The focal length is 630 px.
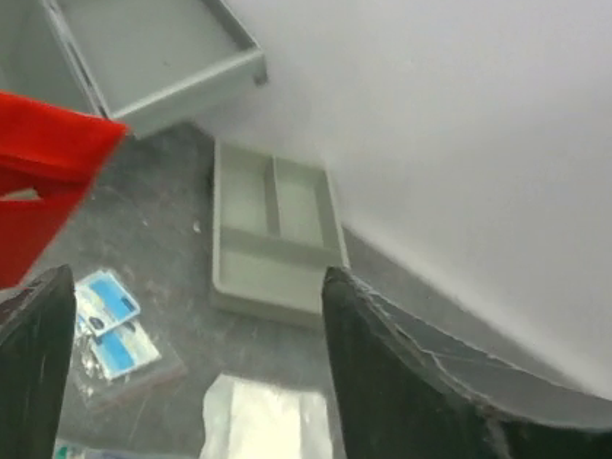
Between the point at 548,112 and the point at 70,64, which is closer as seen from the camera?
the point at 70,64

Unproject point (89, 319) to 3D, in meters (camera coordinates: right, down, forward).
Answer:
(-0.180, 0.076, 0.506)

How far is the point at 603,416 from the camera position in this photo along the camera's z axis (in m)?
0.07

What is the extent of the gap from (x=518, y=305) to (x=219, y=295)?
0.35 meters

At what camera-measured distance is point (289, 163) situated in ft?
2.46

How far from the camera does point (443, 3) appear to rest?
2.078 feet

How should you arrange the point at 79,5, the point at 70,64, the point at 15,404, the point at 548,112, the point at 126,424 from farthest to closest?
the point at 79,5
the point at 548,112
the point at 70,64
the point at 126,424
the point at 15,404

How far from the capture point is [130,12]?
67.7 cm

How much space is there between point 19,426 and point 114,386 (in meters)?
0.41

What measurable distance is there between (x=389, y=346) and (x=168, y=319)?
0.48 m

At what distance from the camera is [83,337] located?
1.633 feet

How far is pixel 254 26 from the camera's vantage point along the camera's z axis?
0.73 meters

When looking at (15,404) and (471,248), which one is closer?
(15,404)

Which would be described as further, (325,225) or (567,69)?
(325,225)

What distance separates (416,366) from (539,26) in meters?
0.59

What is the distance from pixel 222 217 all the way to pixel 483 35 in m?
0.32

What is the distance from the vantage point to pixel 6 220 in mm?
261

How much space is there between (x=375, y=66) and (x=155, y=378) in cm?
40.0

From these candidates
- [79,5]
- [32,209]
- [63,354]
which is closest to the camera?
[63,354]

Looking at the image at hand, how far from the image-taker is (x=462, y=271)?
750 mm

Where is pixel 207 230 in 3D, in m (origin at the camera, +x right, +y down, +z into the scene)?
(-0.105, 0.002, 0.658)

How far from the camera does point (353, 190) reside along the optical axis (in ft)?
2.52

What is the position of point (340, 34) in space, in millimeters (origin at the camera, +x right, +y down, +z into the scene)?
(34, -211, 689)
